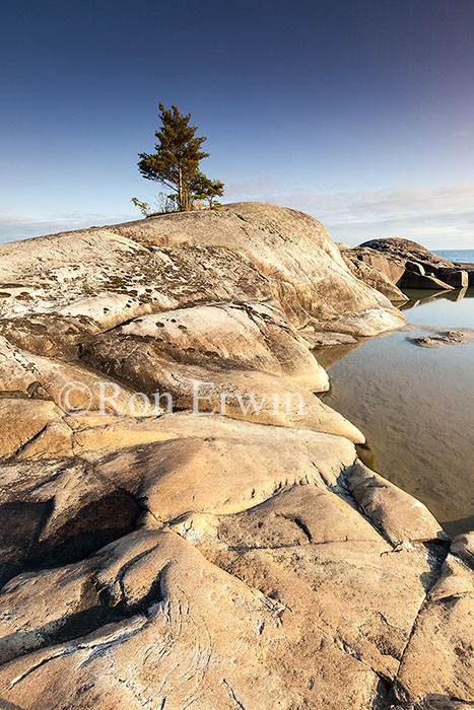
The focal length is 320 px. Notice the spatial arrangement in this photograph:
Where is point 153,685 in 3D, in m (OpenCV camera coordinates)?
(-0.68, 2.70, 2.63)

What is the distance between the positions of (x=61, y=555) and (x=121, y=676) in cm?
220

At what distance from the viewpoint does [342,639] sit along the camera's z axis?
10.9 feet

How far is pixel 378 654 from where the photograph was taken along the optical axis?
3.24m

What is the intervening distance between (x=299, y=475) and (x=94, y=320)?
7.34 m

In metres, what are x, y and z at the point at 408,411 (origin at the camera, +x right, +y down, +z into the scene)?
(5.86, 1.92, 11.00)

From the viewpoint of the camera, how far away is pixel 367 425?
33.5ft

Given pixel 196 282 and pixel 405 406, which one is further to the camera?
pixel 196 282

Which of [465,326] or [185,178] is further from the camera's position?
[185,178]

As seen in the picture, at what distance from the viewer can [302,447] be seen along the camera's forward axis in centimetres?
727

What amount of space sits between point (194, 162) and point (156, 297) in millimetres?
25711

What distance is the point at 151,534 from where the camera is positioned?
422 cm

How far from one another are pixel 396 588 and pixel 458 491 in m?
4.68

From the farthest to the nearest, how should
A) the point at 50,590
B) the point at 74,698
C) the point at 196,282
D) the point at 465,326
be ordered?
the point at 465,326 → the point at 196,282 → the point at 50,590 → the point at 74,698

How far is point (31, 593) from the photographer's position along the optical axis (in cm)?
352

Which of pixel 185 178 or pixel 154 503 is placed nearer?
pixel 154 503

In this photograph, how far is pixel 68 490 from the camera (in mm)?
5305

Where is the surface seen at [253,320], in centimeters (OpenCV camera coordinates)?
(61, -132, 1216)

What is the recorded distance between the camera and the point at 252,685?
2.81 m

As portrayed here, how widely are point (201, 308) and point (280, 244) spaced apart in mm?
11525

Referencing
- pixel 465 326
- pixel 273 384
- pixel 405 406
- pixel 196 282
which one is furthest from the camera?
pixel 465 326

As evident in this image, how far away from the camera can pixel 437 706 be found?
2855mm

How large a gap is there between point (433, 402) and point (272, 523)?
943cm
